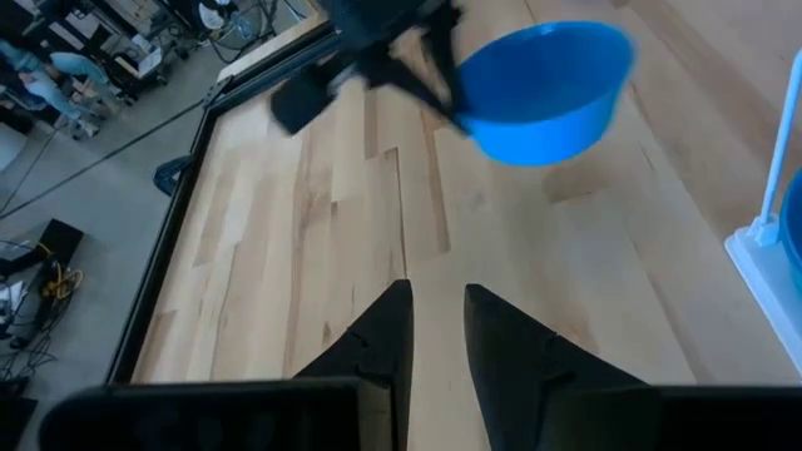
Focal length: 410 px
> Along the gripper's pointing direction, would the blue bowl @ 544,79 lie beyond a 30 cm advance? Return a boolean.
false
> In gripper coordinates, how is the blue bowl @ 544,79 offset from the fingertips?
right 8.8 cm; up 5.7 cm; forward 21.0 cm
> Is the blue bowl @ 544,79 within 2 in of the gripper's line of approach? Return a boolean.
false
